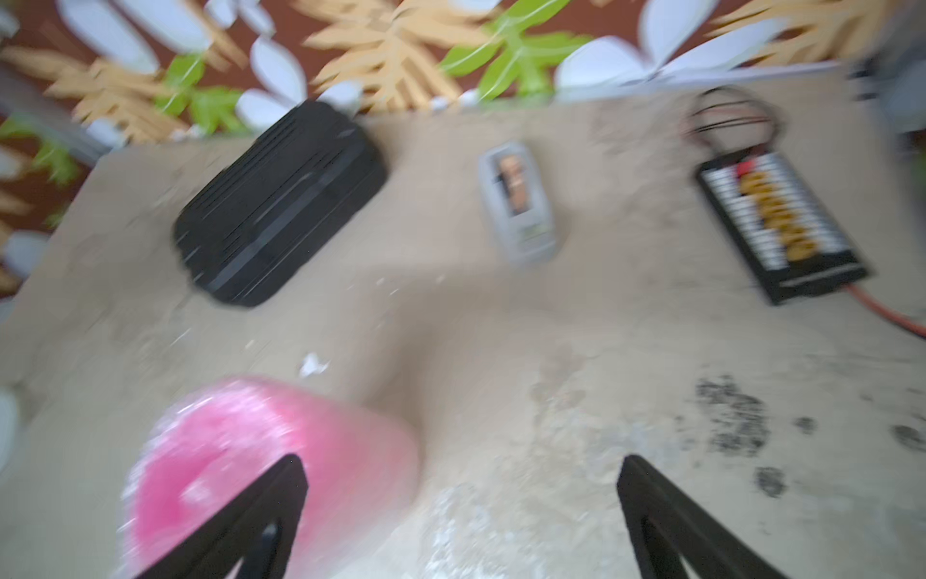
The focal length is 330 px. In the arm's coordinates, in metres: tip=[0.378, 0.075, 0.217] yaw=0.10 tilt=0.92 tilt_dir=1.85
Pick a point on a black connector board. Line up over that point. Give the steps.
Black connector board: pixel (782, 226)
Going straight down, the gripper lands at: (515, 459)
Offset right in the picture ≈ 0.239 m
Offset up in the picture ≈ 0.173 m
Picture right, in the arm's axes = (cos(yaw), sin(yaw)) = (cos(0.10), sin(0.10)) = (0.995, 0.100)
Picture up, in the arm's axes = (-sin(yaw), cos(yaw)) = (-0.100, 0.995)
Move = offset right · picture right + offset up · picture up = 0.239 · (0.995, 0.100) + 0.173 · (-0.100, 0.995) = (0.221, 0.196) m
Goal = tip + move = (0.378, 0.075) + (0.221, 0.196) = (0.599, 0.271) m
Distance to move = √(0.221² + 0.196²) = 0.295 m
Lined up to begin with (within 0.02 m)? 0.295 ≥ 0.02, so no
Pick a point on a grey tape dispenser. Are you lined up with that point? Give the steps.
Grey tape dispenser: pixel (519, 210)
Going straight down, the gripper lands at: (515, 459)
Offset right in the picture ≈ 0.019 m
Offset up in the picture ≈ 0.207 m
Picture right, in the arm's axes = (cos(yaw), sin(yaw)) = (cos(0.10), sin(0.10)) = (0.995, 0.100)
Picture up, in the arm's axes = (-sin(yaw), cos(yaw)) = (-0.100, 0.995)
Move = offset right · picture right + offset up · picture up = 0.019 · (0.995, 0.100) + 0.207 · (-0.100, 0.995) = (-0.002, 0.208) m
Goal = tip + move = (0.378, 0.075) + (-0.002, 0.208) = (0.376, 0.283) m
Distance to move = √((-0.002)² + 0.208²) = 0.208 m
Lined up (within 0.02 m)? 0.208 ≥ 0.02, so no
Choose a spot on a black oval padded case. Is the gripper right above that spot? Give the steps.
Black oval padded case: pixel (280, 200)
Going straight down, the gripper lands at: (515, 459)
Offset right in the picture ≈ -0.236 m
Offset up in the picture ≈ 0.235 m
Picture right, in the arm's axes = (cos(yaw), sin(yaw)) = (cos(0.10), sin(0.10)) = (0.995, 0.100)
Picture up, in the arm's axes = (-sin(yaw), cos(yaw)) = (-0.100, 0.995)
Move = offset right · picture right + offset up · picture up = -0.236 · (0.995, 0.100) + 0.235 · (-0.100, 0.995) = (-0.258, 0.210) m
Goal = tip + move = (0.378, 0.075) + (-0.258, 0.210) = (0.120, 0.285) m
Distance to move = √((-0.258)² + 0.210²) = 0.333 m
Lined up (within 0.02 m)? 0.333 ≥ 0.02, so no
